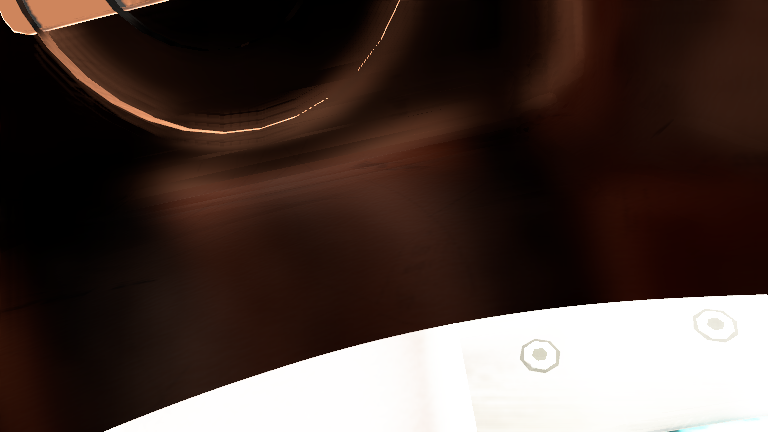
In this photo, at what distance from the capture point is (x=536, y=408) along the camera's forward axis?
64 millimetres

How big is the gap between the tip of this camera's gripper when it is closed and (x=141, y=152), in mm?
99

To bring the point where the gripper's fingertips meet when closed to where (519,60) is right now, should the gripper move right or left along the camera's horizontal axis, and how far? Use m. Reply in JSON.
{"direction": "right", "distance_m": 0.020}

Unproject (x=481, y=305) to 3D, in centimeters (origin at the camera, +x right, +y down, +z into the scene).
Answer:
(0.4, 0.3, 2.1)

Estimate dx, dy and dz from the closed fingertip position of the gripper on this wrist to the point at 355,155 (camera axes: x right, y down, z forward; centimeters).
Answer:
(0.3, 1.8, -10.2)

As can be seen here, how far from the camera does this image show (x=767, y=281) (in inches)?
0.68

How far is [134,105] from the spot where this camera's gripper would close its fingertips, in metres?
0.099

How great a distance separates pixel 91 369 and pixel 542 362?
0.056 meters

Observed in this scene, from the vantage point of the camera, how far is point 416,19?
5.7 cm

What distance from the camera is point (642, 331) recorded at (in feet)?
0.225

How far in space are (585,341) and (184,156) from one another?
0.052 metres

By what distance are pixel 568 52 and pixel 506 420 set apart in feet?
0.132

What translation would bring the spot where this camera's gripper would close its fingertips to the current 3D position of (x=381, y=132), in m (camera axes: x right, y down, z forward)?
(0.006, 0.016, -0.100)

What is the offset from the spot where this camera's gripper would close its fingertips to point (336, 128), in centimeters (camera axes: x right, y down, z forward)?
(0.1, 1.5, -9.8)

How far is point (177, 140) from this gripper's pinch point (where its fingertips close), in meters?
0.099

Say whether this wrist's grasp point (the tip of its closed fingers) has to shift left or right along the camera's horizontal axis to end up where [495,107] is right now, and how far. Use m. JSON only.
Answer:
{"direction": "right", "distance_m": 0.017}

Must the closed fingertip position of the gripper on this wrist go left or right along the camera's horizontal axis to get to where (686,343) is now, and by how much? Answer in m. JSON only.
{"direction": "right", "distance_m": 0.042}
